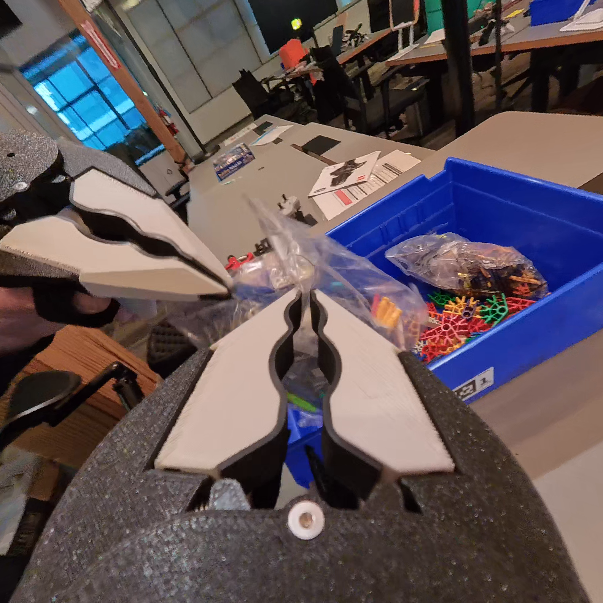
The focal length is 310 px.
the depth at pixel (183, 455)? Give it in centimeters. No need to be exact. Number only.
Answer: 6
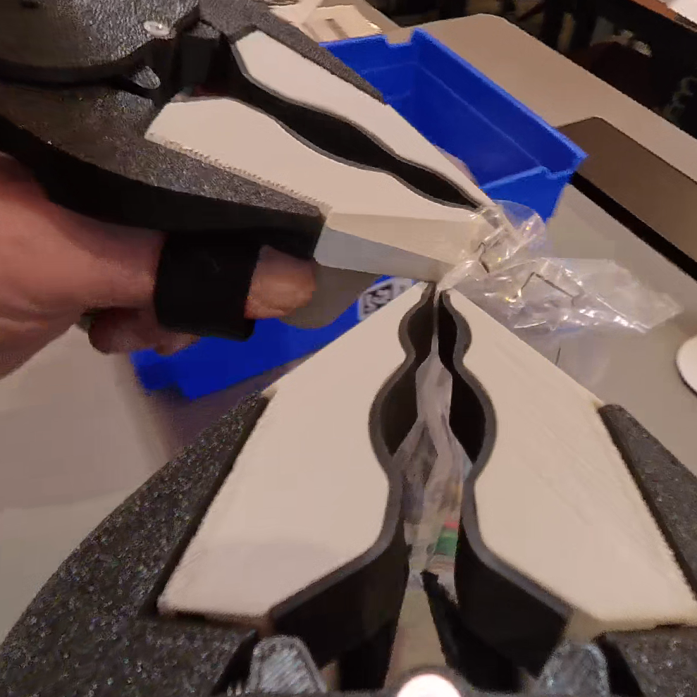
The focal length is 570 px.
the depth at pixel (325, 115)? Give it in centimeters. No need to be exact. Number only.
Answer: 15
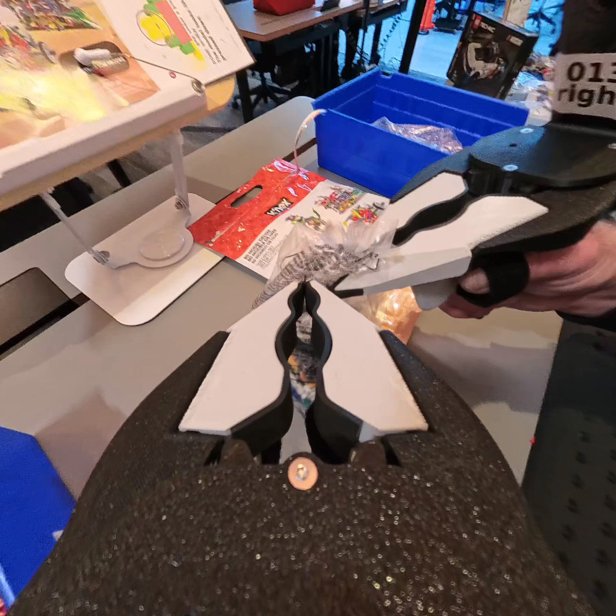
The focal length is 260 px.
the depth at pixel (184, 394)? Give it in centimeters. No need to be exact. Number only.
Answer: 7
